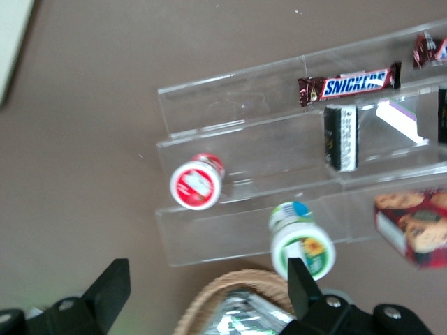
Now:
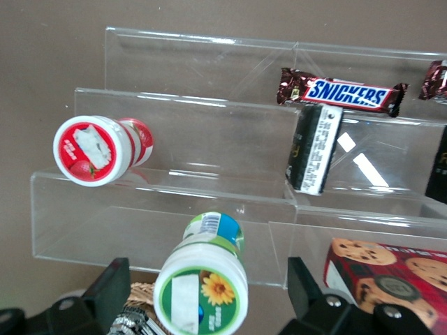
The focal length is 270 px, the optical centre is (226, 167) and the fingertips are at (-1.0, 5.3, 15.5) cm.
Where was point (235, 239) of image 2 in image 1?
[307, 215]
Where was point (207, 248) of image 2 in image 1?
[297, 225]
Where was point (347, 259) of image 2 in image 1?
[387, 209]
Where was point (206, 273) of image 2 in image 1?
[302, 239]
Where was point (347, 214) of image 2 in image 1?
[381, 177]
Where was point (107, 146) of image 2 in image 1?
[207, 179]
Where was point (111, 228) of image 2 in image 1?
[218, 233]
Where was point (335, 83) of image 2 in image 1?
[343, 79]
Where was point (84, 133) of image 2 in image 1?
[189, 176]
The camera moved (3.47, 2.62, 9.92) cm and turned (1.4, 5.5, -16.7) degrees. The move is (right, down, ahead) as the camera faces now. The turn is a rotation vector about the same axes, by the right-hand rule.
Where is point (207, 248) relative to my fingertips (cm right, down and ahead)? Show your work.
Match in image 1: (297, 225)
Lens distortion: small
With the camera's turn undone = (297, 225) rotated by (-1.4, -5.5, 16.7) degrees = (250, 245)
Shift in x = 250 − 207 = 43 px
Pixels from centre = 250 − 226 = 24 px
Depth = (focal length × move right − pixels from centre × move ahead) ÷ shift = (270 × 3.47 − 24 × 9.92) ÷ 43 = (936.9 − 238.08) ÷ 43 = 698.82 ÷ 43 = 16.3 cm
Right of the camera = (x − centre x) × depth ÷ focal length = (207 − 226) × 16.3 ÷ 270 = -1.1 cm
Down from the camera = (y − centre y) × depth ÷ focal length = (248 − 167) × 16.3 ÷ 270 = 4.9 cm
From the fingertips = (right, down, depth) − fingertips = (-1.1, 4.9, 16.3) − (-1.0, 5.3, 15.5) = (-0.1, -0.4, 0.8) cm
Between the fingers? maybe
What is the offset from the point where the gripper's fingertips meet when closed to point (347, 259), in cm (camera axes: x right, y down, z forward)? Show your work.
Match in image 1: (387, 209)
Lens distortion: small, but there's too little parallax to triangulate reliably
Estimated depth ≈ 19.9 cm
Right of the camera = (x − centre x) × depth ÷ focal length = (347 − 226) × 19.9 ÷ 270 = 8.9 cm
Down from the camera = (y − centre y) × depth ÷ focal length = (259 − 167) × 19.9 ÷ 270 = 6.8 cm
From the fingertips = (right, down, depth) − fingertips = (8.9, 6.8, 19.9) − (-1.0, 5.3, 15.5) = (9.9, 1.5, 4.4) cm
Between the fingers? no
